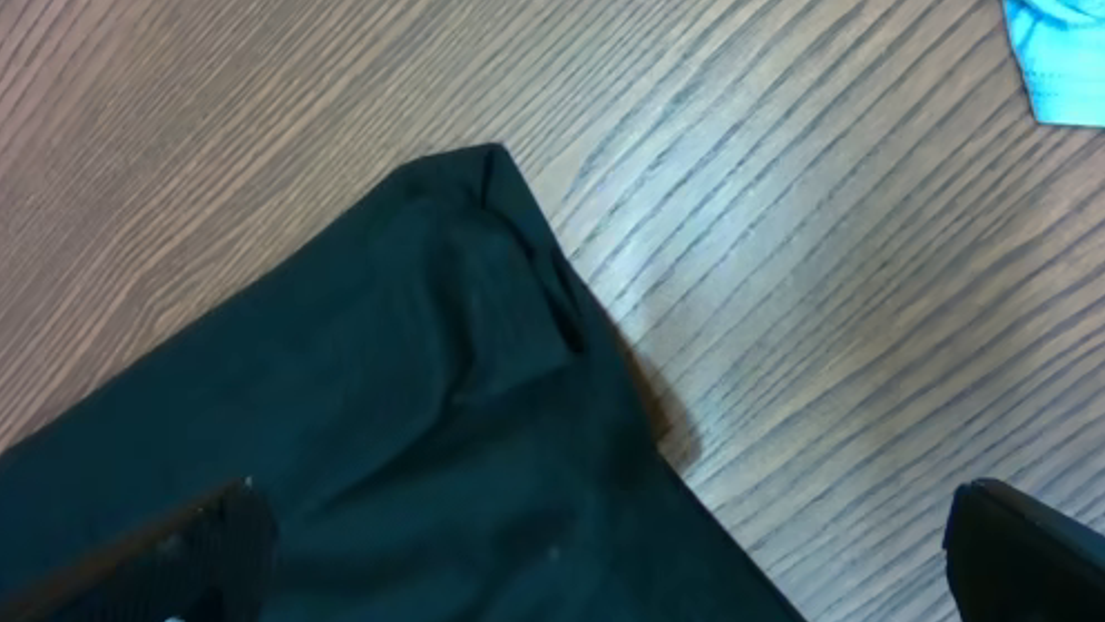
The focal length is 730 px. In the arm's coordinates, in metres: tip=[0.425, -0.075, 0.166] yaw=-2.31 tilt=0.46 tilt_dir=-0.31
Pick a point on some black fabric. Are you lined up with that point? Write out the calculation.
Black fabric: pixel (399, 384)
Spot straight below the gripper: (709, 342)
Gap right in the picture ≈ -0.124 m
Gap up in the picture ≈ -0.021 m
Picture right, in the arm's axes = (cos(yaw), sin(yaw)) = (cos(-2.31), sin(-2.31)) = (-0.674, -0.739)
Picture up, in the arm's axes = (-sin(yaw), cos(yaw)) = (0.739, -0.674)
Move = gap right · picture right + gap up · picture up = -0.124 · (-0.674, -0.739) + (-0.021) · (0.739, -0.674) = (0.068, 0.106) m
New position = tip + move = (0.425, -0.075) + (0.068, 0.106) = (0.493, 0.031) m
Length of the move = √(0.068² + 0.106²) = 0.126 m
Lined up (within 0.02 m)? 0.126 ≥ 0.02, so no
